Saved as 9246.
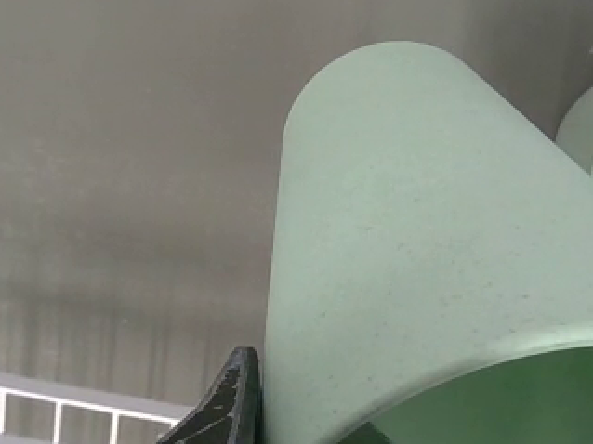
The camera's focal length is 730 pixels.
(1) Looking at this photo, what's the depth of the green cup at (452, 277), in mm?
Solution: about 99 mm
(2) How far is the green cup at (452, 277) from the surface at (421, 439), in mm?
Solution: about 67 mm
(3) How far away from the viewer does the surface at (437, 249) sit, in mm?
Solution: about 106 mm
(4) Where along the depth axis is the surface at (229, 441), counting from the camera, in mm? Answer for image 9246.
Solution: about 93 mm
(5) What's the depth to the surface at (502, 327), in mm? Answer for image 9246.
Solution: about 87 mm
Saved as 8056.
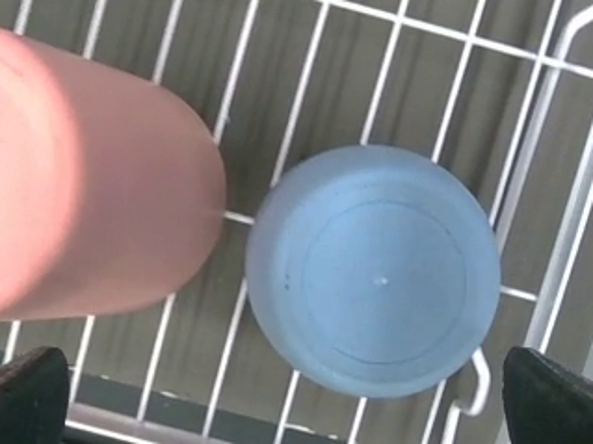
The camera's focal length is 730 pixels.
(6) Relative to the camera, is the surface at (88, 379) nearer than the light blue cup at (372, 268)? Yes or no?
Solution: no
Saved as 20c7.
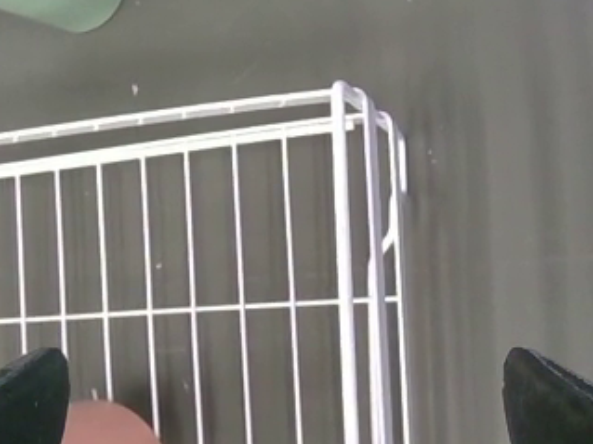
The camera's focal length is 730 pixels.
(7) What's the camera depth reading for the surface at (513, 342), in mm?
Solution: about 367 mm
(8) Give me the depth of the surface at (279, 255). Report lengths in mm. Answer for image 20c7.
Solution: about 408 mm
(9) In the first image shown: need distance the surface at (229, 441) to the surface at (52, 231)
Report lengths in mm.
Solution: about 275 mm
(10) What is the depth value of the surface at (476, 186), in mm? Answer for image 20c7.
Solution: about 378 mm
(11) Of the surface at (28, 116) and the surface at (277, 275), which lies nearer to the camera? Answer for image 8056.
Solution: the surface at (28, 116)
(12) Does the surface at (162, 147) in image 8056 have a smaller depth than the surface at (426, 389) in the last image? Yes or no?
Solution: yes
